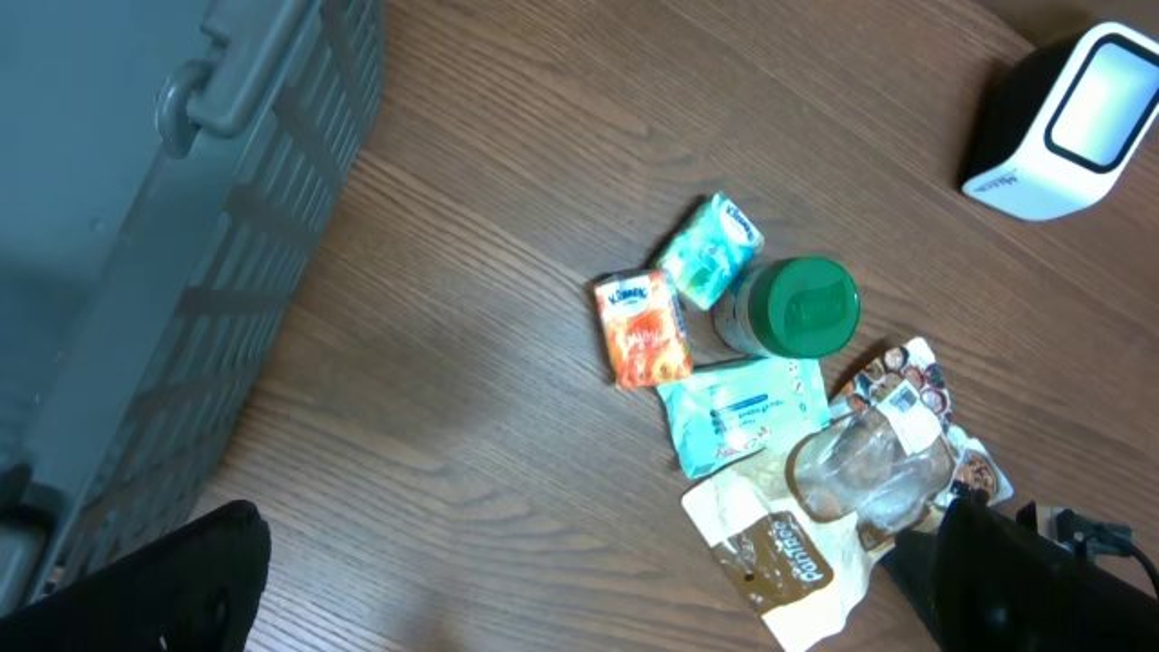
To move the green-lidded container at column 786, row 314 farther from the middle of the picture, which way would it have to go, right or left?
A: left B: right
B: right
Moving the green-lidded container at column 786, row 314 away from the photo's centre by pushing: which side is the pusher on, left or right?
A: right B: left
B: left
